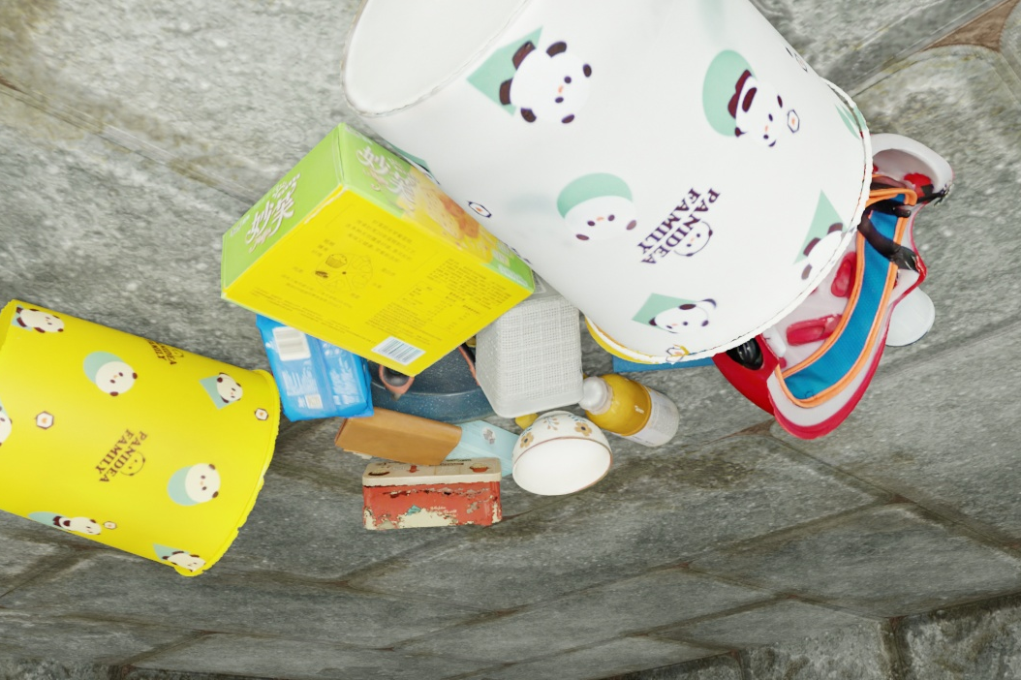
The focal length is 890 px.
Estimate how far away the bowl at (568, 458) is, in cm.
100.9
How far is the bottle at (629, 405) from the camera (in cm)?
104.7
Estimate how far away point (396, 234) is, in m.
0.699
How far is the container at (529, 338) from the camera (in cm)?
84.5
